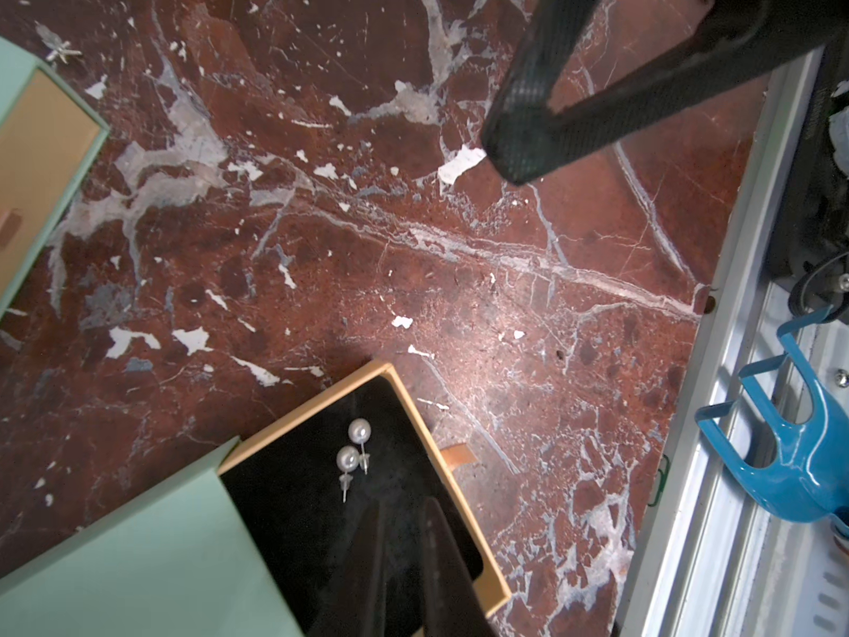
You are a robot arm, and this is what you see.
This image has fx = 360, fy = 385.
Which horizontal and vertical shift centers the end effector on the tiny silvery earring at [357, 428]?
0.6 inches left and 0.0 inches up
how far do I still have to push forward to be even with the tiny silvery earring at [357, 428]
1.2 inches
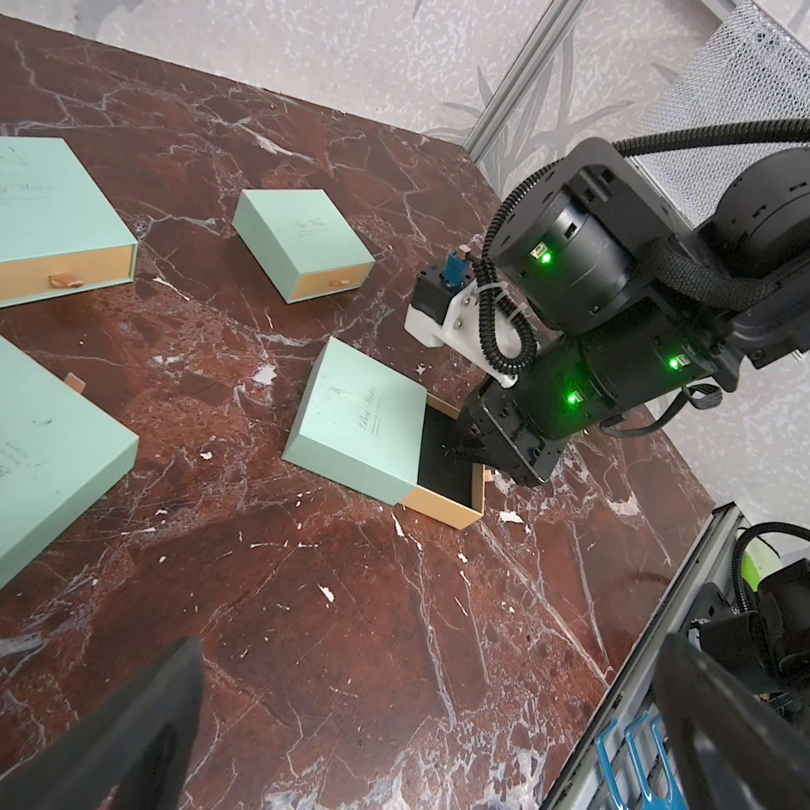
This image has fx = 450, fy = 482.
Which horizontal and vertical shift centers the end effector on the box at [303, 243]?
4.3 inches left and 1.0 inches up
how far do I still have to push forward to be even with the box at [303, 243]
13.8 inches
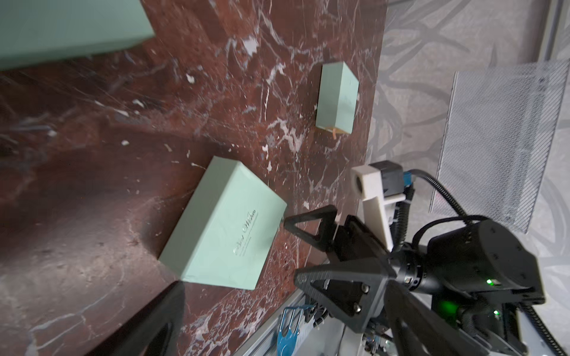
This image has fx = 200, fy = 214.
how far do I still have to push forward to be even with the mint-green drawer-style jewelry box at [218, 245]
2.2 inches
